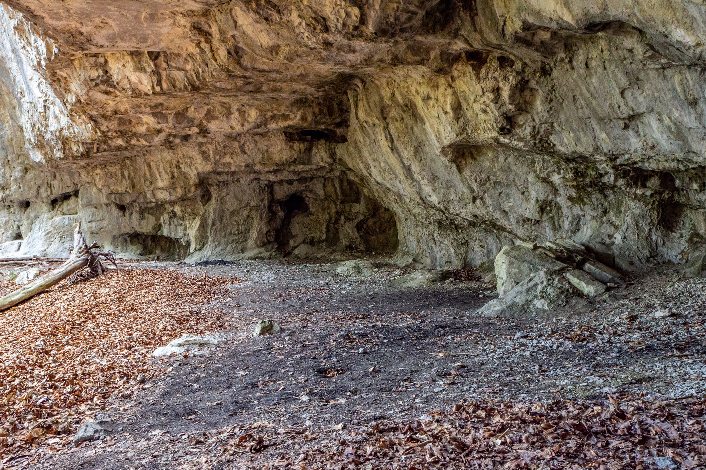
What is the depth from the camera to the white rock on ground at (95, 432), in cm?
473.4
